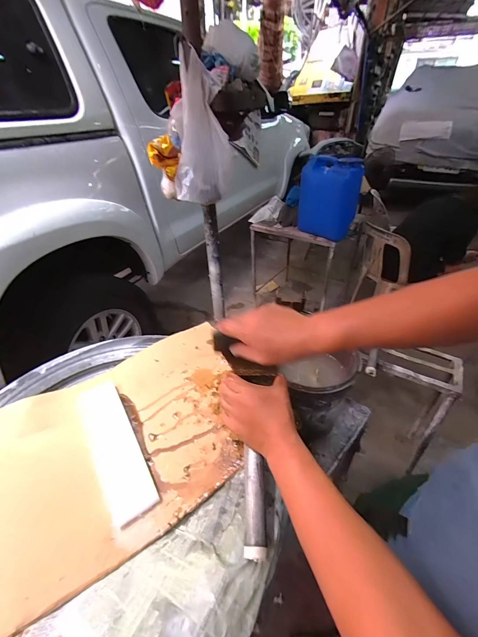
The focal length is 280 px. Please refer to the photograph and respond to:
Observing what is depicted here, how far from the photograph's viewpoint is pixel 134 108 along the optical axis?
4.555ft

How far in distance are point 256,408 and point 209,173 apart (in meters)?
0.806

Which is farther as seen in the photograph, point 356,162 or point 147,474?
point 356,162

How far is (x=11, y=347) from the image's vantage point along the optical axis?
1.114 metres

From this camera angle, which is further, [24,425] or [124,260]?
[124,260]

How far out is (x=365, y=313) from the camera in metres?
0.385

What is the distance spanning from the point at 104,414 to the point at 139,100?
1.526 meters

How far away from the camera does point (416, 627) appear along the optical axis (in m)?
0.220

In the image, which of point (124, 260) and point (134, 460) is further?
point (124, 260)

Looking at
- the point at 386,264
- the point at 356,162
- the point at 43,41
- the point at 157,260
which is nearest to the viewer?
the point at 43,41

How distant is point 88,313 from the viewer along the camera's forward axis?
1.388m

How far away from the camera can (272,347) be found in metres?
0.398

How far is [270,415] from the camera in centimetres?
42.1

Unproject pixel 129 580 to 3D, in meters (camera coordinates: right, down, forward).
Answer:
(-0.148, 0.354, 0.374)

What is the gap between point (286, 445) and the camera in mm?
387

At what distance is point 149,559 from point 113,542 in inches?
2.56

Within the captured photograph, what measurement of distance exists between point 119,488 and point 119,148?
144.1 centimetres

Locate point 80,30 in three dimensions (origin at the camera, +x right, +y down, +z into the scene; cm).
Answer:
(-66.4, -120.5, 116.1)

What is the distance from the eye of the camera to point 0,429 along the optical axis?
1.768ft

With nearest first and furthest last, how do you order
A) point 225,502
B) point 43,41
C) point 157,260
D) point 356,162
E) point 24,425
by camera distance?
point 225,502 < point 24,425 < point 43,41 < point 356,162 < point 157,260

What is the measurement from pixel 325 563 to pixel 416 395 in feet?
5.731

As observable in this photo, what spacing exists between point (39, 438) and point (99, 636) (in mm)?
338

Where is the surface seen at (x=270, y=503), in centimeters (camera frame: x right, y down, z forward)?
(5.0, 28.9, 43.4)
